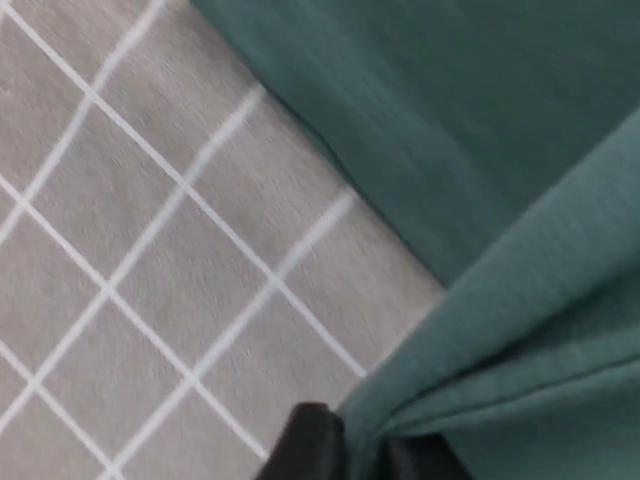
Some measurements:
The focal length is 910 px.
Query: Give me the range from the camera to point 203,115.
Result: Approximately 27.2cm
Query: Point 165,126 — depth?
Result: Approximately 27.8cm
Query: What's the camera's distance to point 223,377?
Result: Approximately 28.9cm
Query: Less than 15cm from the camera: is that where point 6,398 is?
Result: No
